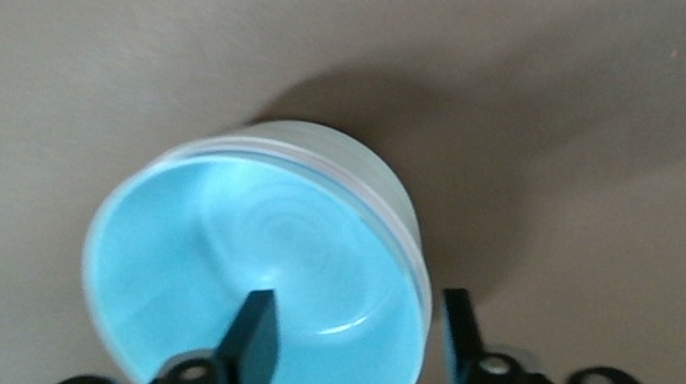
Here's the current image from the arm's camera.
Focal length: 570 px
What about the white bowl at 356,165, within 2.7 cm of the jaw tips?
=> nope
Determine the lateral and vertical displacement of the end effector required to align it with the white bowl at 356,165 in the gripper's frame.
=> 0.3 cm left, then 3.6 cm up
